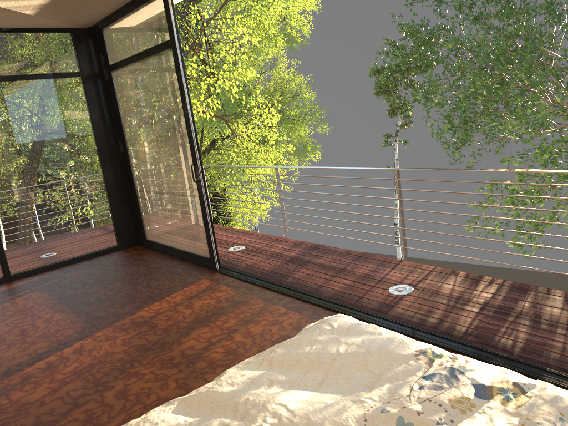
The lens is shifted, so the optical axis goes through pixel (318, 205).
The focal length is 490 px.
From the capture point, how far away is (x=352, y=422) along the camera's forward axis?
1.18 metres

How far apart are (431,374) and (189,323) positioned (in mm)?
2409

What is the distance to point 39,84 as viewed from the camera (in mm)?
5075

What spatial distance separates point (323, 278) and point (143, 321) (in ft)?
4.52

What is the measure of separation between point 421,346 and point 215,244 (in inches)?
127

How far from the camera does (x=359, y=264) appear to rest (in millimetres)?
4120

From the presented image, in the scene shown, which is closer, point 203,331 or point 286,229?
point 203,331

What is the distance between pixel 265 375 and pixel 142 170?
166 inches

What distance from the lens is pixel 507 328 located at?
2737 millimetres

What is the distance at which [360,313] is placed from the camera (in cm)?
318

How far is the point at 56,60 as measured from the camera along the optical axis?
5.16 m

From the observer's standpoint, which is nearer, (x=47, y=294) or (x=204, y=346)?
(x=204, y=346)

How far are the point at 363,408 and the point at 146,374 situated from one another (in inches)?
76.3

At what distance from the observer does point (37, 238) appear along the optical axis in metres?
5.16

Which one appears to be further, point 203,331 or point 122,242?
point 122,242

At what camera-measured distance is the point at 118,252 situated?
18.4 feet

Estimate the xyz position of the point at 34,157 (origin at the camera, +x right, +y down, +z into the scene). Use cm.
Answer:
(-295, -50, 509)

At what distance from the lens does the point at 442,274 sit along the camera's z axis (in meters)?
3.66

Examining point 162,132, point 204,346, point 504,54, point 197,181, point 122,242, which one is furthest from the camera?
point 504,54

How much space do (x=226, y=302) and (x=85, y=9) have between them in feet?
9.42

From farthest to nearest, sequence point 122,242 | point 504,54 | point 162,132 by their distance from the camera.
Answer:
1. point 504,54
2. point 122,242
3. point 162,132

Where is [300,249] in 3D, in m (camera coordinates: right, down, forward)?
(-0.17, 0.43, 4.78)

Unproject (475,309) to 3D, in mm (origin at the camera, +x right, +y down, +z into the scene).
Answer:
(967, 640, 3015)
